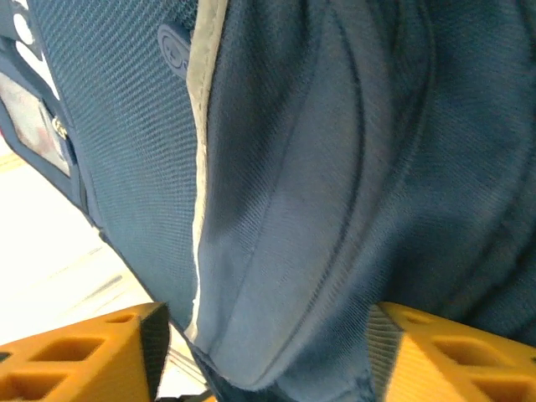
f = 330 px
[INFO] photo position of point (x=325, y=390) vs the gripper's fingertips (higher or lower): Lower
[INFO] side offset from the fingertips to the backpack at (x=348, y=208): Right by 19 millimeters
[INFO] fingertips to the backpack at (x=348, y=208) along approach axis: 5 millimeters
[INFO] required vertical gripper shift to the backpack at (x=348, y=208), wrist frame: Up by 35 millimeters
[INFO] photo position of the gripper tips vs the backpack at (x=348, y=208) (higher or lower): Lower
